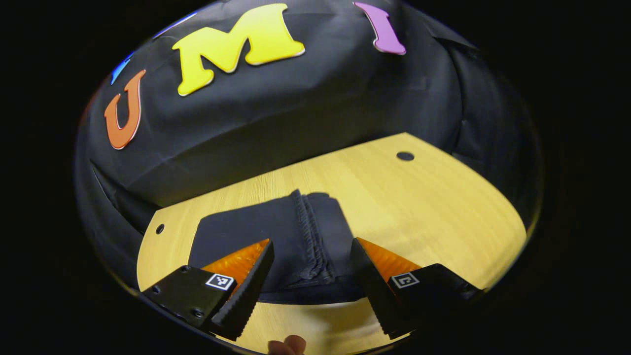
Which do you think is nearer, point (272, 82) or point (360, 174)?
point (272, 82)

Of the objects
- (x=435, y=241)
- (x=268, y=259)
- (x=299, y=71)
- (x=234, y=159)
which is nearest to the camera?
(x=268, y=259)

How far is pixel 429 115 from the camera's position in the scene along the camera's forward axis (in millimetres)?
445

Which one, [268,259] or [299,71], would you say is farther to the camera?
[299,71]

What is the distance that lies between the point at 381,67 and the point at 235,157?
0.498 metres

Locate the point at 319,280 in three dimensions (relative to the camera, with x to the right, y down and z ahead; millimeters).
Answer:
(8, 152, 170)

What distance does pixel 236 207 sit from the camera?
38.0 cm

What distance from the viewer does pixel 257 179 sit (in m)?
0.460

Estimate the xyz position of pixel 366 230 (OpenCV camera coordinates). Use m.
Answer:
(0.090, 0.100, 0.247)

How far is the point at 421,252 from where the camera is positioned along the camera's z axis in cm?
18.3

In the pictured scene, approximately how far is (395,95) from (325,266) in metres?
0.518

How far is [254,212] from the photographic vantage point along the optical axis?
1.038 ft

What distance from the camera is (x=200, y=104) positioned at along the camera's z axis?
261 millimetres

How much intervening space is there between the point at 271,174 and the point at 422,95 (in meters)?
0.610

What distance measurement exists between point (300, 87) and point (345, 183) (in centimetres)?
27.9

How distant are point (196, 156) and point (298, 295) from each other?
1.414 ft

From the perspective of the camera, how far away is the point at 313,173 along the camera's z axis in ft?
1.374

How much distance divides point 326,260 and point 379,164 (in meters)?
0.304

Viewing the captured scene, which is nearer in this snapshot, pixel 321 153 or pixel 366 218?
pixel 366 218

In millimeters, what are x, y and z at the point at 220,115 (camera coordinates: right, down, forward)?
(-222, -173, 299)

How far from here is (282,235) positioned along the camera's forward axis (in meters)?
0.255

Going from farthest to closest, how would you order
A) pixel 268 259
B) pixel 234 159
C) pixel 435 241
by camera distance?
pixel 234 159 → pixel 435 241 → pixel 268 259

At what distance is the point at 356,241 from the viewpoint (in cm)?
14.4
